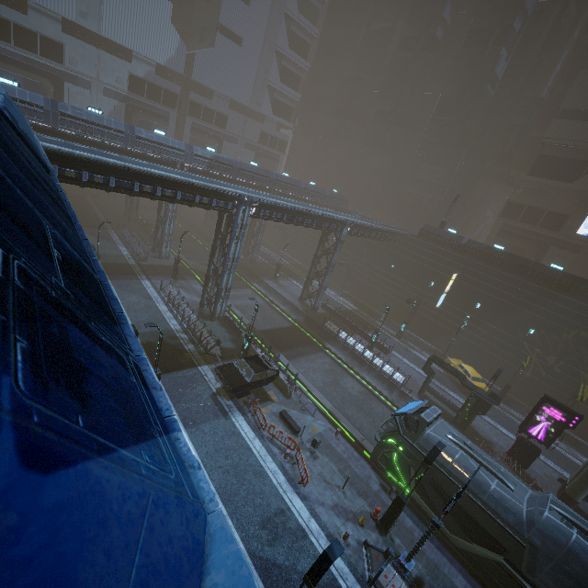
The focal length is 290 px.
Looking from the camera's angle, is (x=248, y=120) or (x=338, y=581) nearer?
(x=338, y=581)

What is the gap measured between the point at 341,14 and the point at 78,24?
5076cm

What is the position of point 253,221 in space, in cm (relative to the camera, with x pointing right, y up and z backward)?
(-643, 1135, -4625)

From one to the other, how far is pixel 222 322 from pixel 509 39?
56.9m

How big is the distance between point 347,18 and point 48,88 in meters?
59.9

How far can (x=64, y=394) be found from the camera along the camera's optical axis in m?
0.69

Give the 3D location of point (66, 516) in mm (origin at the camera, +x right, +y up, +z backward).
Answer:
(-403, -395, -521)

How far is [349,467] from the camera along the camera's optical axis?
58.0 ft

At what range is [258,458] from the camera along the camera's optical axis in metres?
16.3

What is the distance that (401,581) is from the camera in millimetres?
12391

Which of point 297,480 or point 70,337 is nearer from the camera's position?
point 70,337

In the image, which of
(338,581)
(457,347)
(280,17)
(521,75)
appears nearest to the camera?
(338,581)

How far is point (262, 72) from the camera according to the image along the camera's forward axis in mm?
58156

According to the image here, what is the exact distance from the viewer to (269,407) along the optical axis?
20078mm

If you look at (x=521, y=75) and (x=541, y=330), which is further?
(x=521, y=75)

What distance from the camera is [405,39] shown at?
52.8m

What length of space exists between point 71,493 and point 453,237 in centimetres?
4331

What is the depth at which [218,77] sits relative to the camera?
2121 inches

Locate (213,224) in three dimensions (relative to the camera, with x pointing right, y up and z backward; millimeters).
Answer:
(-15278, 13183, -55875)

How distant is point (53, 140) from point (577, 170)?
190ft

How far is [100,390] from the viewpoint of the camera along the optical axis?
0.89 metres

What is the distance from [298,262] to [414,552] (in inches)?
1866

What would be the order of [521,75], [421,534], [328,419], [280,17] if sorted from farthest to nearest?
[280,17], [521,75], [328,419], [421,534]
